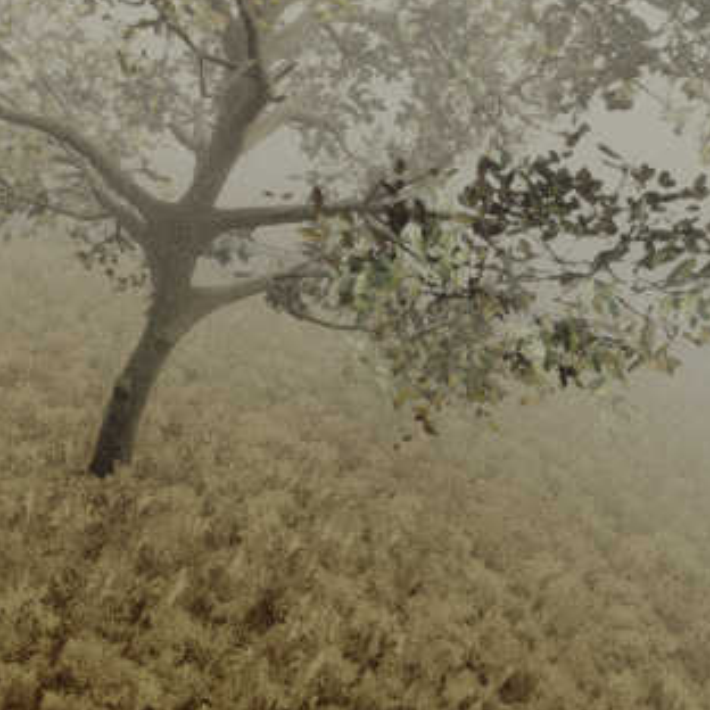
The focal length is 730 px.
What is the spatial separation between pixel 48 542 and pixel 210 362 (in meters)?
6.64

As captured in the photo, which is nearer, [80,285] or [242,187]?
[80,285]

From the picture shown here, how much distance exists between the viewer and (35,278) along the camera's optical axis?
15.5 meters

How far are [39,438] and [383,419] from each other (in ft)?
23.1

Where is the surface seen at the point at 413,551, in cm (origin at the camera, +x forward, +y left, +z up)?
(964, -81, -261)

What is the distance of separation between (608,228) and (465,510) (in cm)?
743

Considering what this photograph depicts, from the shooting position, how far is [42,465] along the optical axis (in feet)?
31.6

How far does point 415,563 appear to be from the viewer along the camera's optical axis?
920cm

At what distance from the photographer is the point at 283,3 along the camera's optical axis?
8.51 meters

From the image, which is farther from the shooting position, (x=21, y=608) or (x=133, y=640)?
(x=21, y=608)

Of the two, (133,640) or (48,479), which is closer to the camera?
(133,640)

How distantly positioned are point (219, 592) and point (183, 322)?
3.27m

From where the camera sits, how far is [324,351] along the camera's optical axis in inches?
743

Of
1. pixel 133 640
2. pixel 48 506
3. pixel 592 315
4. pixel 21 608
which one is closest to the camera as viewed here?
pixel 133 640

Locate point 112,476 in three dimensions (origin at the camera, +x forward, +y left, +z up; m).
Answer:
(9.56, 2.99, -1.53)

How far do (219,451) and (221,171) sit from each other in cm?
477

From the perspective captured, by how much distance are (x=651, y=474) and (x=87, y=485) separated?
13964mm

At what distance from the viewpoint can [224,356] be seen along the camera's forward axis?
16.1m

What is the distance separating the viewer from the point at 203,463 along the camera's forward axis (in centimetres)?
1039

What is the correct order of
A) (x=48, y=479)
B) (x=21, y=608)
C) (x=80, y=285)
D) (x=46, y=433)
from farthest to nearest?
(x=80, y=285)
(x=46, y=433)
(x=48, y=479)
(x=21, y=608)

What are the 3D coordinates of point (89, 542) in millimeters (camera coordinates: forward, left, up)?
(8200, 2799, -2022)

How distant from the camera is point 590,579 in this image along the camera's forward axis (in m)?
11.8
